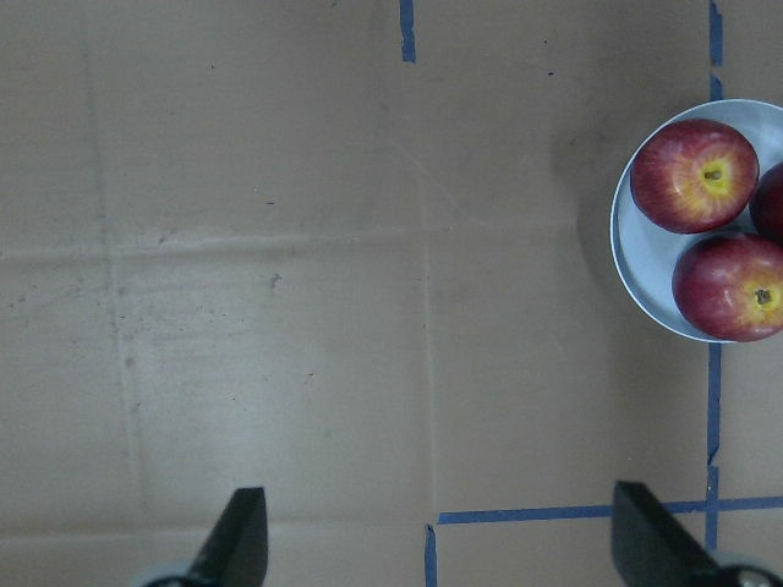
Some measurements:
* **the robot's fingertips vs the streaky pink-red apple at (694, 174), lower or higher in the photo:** lower
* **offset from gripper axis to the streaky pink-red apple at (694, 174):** 18.3 centimetres right, then 11.5 centimetres up
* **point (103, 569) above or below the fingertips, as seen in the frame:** below
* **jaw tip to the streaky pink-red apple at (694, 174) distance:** 31.2 centimetres
